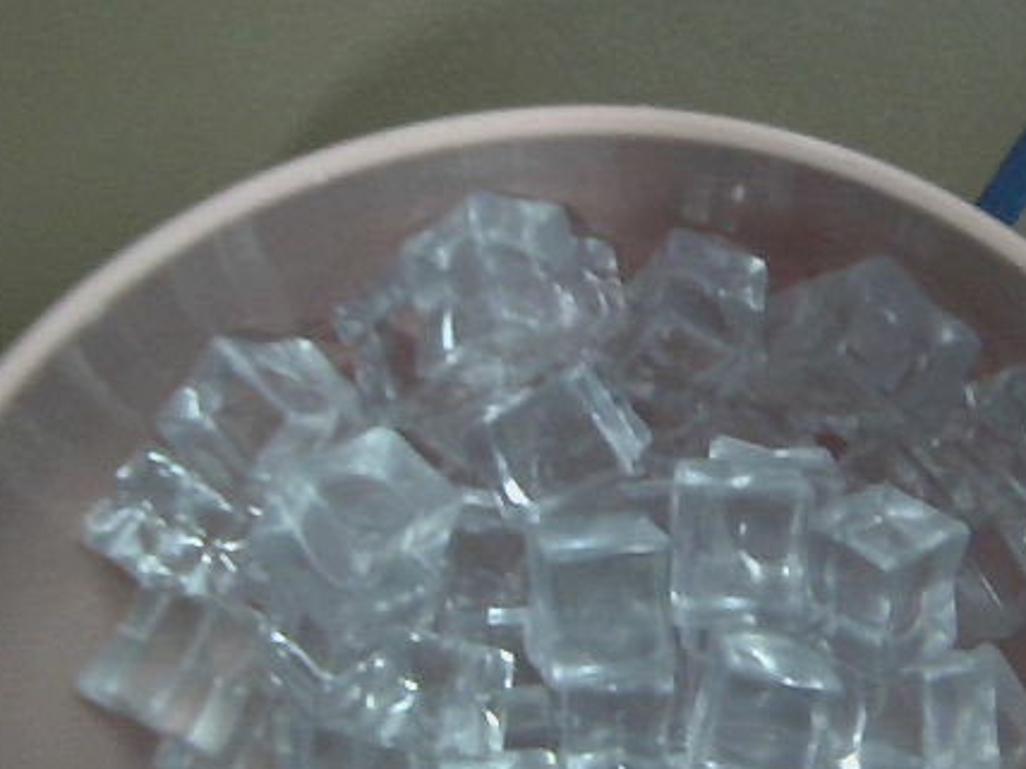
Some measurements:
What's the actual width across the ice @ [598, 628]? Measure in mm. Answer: 22 millimeters
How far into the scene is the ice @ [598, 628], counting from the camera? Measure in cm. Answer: 18.1 centimeters
